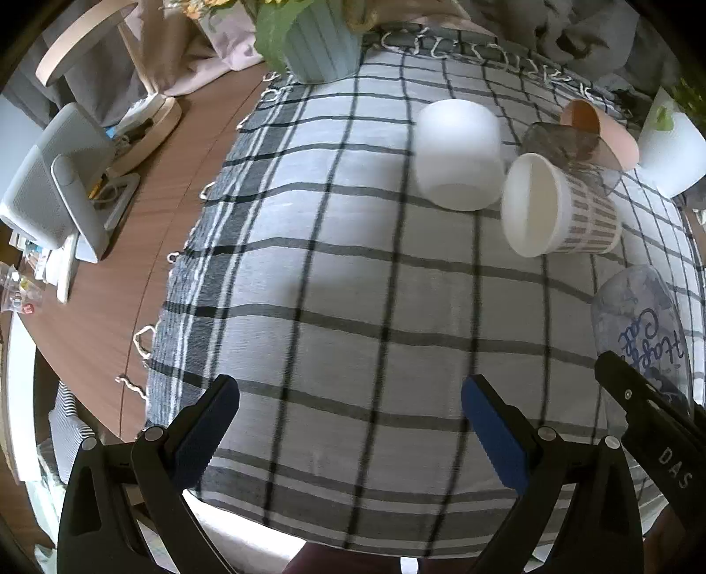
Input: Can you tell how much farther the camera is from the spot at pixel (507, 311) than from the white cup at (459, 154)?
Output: 2.2cm
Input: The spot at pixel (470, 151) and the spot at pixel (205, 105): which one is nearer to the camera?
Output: the spot at pixel (470, 151)
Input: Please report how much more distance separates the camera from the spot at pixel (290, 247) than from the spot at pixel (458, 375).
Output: 3.9cm
